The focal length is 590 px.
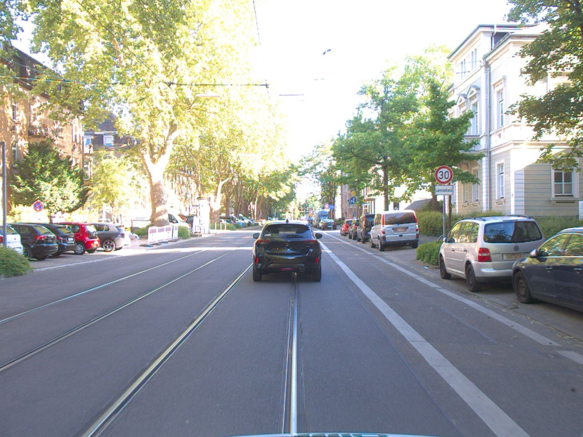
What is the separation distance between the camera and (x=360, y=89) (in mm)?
34880

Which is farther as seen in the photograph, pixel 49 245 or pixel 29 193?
pixel 29 193

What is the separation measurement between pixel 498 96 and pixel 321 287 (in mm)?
22790

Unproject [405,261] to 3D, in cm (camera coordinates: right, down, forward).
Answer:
(436, 157, 2240)

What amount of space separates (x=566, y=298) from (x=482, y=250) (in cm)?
319

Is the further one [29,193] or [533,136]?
[29,193]

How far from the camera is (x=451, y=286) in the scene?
48.0 feet

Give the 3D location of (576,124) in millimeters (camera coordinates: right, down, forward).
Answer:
(12107, -3814, 24596)

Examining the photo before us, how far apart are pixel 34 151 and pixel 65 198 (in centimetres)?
429

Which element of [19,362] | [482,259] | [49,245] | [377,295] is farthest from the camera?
[49,245]

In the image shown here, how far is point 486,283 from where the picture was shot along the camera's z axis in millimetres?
13311

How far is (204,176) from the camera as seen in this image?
7760cm

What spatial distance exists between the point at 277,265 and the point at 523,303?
532 centimetres

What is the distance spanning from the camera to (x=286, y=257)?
13.6m

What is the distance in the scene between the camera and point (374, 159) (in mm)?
33449

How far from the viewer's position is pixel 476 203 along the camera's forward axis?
114ft

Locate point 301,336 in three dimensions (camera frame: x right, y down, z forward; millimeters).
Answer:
(127, 1489, 7814)

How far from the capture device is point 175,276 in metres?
16.1

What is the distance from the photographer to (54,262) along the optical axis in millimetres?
23988

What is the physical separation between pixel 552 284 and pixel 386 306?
9.59 ft

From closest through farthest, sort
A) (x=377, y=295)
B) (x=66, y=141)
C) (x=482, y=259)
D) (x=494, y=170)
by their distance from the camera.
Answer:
1. (x=377, y=295)
2. (x=482, y=259)
3. (x=494, y=170)
4. (x=66, y=141)

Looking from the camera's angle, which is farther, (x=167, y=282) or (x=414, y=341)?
(x=167, y=282)

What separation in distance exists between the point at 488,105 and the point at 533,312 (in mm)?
24871
